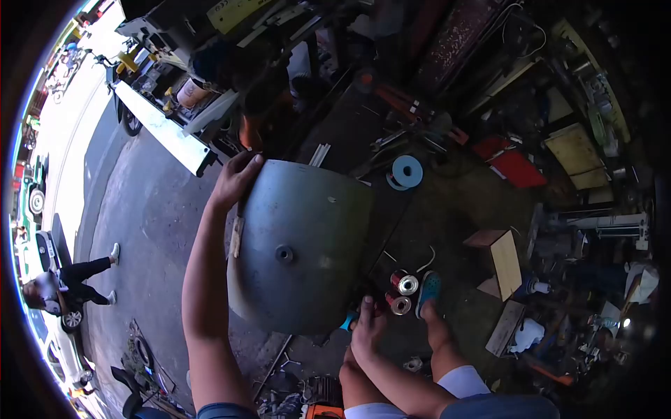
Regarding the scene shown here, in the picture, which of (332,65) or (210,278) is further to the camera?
(332,65)

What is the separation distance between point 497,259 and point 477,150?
612 mm

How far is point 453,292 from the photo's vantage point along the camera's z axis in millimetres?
1065

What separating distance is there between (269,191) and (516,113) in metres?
1.076

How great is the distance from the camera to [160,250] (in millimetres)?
1014

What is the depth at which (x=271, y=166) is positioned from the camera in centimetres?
36.0

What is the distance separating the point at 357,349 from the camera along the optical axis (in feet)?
1.192

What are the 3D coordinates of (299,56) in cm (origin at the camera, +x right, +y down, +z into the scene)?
(-24.2, -94.3, 103.1)

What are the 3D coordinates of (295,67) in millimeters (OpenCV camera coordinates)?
(-279, -917, 1115)

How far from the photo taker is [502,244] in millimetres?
822

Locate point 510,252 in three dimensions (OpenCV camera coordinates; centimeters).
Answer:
(86.3, 20.5, 81.5)

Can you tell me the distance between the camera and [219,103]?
0.369 m

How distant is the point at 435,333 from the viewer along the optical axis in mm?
710

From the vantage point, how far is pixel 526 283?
967 mm

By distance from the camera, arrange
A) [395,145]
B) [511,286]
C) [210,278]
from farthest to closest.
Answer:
[511,286] > [395,145] > [210,278]

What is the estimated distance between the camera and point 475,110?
84.2 centimetres

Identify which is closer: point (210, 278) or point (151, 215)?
point (210, 278)

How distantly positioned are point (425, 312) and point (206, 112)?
46.52 inches

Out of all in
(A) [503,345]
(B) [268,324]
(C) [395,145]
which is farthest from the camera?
(A) [503,345]

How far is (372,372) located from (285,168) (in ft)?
1.408

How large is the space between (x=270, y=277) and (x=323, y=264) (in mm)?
95

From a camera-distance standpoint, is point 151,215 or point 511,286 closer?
point 511,286

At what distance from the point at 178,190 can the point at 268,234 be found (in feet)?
3.254
